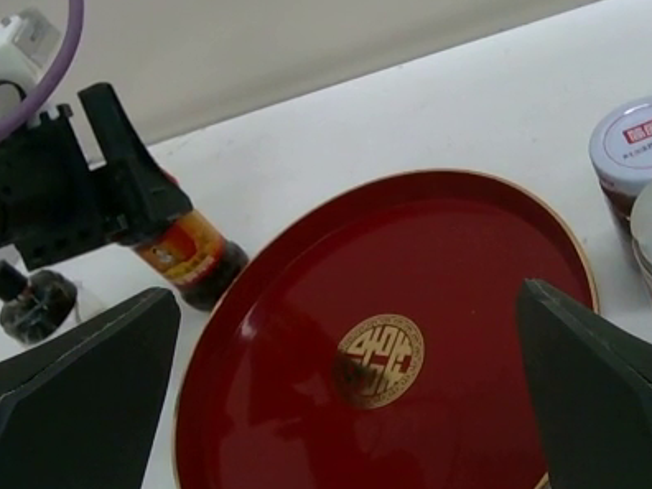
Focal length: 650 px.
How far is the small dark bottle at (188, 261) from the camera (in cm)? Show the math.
Actual span ≈ 5.3 cm
Edge pixels: (170, 280), (218, 233)
Span in the image = sqrt((218 - 170)^2 + (280 - 233)^2) = 67 px
Distance from the camera = focal length * actual span / span in the image = 650 * 5.3 / 67 = 51.4 cm
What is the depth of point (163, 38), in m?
0.75
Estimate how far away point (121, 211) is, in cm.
41.8
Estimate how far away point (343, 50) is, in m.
0.72
